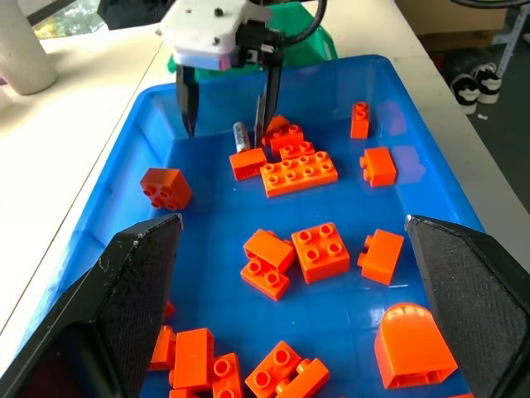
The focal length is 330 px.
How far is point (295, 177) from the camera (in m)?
0.266
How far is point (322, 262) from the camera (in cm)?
20.6
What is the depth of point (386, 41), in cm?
45.1
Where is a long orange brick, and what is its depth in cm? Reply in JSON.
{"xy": [290, 176], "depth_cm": 27.0}
